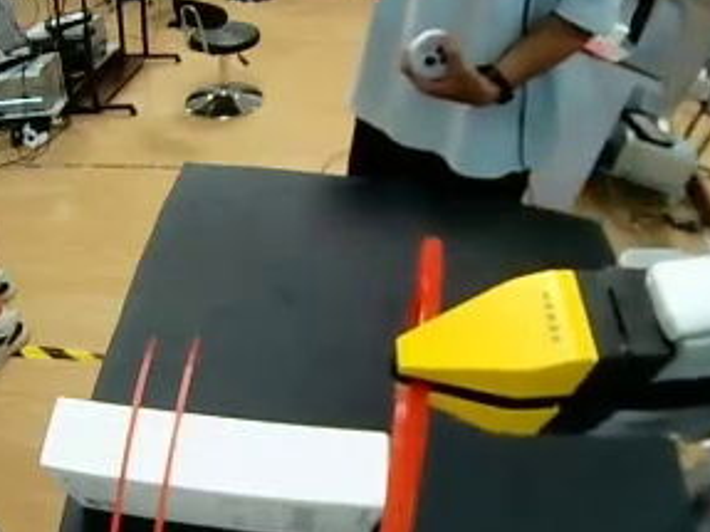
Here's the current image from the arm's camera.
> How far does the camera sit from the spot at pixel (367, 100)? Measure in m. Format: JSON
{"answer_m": 0.829}
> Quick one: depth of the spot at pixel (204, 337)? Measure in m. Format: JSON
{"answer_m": 0.567}
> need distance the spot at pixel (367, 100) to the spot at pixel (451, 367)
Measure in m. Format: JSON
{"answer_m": 0.765}
